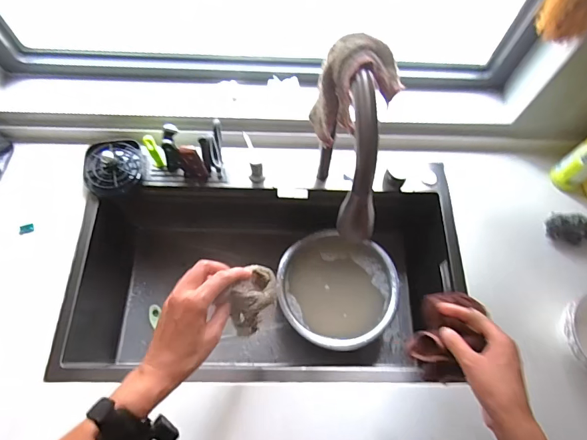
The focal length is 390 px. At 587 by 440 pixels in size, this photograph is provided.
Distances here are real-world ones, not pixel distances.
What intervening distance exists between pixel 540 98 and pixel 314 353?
27.71 inches

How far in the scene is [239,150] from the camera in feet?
2.629

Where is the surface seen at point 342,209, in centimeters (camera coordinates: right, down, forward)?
(6.8, -1.4, 53.8)

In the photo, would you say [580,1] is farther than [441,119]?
No

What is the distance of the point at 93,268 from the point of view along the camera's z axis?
93.2 centimetres

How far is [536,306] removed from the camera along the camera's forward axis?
75.3 cm

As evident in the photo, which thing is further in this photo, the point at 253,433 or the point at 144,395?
the point at 253,433

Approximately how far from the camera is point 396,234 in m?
0.960

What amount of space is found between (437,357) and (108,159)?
68.9 centimetres

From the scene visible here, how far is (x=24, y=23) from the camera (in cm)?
76.9

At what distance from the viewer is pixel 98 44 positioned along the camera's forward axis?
86.8 centimetres

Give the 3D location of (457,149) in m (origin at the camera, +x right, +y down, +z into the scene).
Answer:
(0.380, -0.163, 0.897)

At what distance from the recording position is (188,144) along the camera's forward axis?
0.740 metres

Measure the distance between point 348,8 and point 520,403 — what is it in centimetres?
88.6

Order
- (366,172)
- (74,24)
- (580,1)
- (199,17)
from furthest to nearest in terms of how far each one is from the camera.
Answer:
(199,17) > (74,24) > (580,1) > (366,172)

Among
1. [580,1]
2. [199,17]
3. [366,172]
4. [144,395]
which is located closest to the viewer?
[144,395]

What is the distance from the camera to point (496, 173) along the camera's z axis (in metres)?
0.843

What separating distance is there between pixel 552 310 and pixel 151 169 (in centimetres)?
84.4

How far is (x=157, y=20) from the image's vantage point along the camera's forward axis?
90.3 centimetres

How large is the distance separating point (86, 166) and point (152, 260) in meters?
0.281

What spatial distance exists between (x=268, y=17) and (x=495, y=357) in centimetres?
91.6

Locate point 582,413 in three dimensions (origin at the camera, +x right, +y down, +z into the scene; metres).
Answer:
(0.478, 0.320, 0.642)

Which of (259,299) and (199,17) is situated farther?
(199,17)
